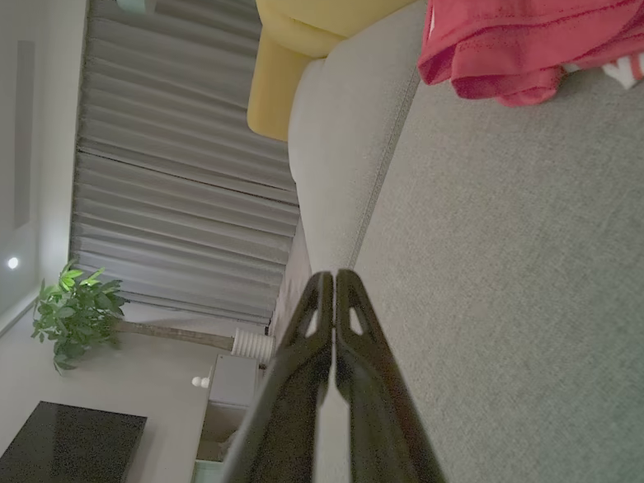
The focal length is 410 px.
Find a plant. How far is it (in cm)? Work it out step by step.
Position in the image: (72, 313)
Endpoints: (40, 340), (120, 284)
Apparent size = sqrt((120 - 40)^2 + (340 - 284)^2) = 98 px
Real size ≈ 71.8 cm
Depth = focal length * real size / apparent size = 410 * 71.8 / 98 = 300.4 cm
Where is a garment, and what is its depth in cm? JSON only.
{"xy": [559, 3], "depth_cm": 15.3}
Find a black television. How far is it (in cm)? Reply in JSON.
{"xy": [58, 462], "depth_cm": 230.1}
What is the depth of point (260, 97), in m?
2.802
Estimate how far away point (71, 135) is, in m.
3.394
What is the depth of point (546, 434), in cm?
15.6
